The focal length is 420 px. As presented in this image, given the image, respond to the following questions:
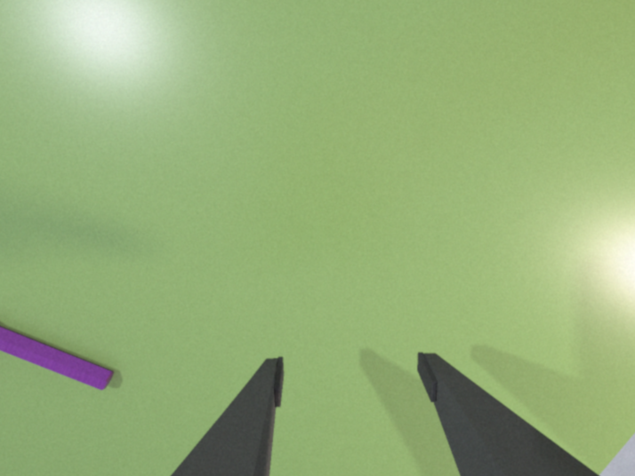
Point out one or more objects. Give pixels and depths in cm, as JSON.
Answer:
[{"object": "hex key", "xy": [53, 359], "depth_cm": 18.0}]

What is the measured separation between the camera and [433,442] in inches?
8.12

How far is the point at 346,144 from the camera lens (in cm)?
17.1

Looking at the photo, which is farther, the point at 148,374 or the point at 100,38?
the point at 148,374

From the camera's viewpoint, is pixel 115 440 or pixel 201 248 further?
pixel 115 440

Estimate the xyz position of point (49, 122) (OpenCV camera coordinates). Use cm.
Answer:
(-10.6, -4.5, 16.5)

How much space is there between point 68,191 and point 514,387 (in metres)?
0.22

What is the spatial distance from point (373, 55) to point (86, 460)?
22.6cm

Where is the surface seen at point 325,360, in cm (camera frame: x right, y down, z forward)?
(0.4, 5.7, 19.4)

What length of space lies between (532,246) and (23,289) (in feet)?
0.73

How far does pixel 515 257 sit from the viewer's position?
18.5cm

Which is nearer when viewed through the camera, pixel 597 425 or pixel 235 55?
pixel 235 55

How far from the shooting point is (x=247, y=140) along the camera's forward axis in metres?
0.17

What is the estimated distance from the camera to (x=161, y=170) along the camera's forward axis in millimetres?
171

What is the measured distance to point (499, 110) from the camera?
17.0cm

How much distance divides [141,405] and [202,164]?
0.12 m

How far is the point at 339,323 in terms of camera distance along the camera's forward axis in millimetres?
190

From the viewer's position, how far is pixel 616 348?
0.20 m
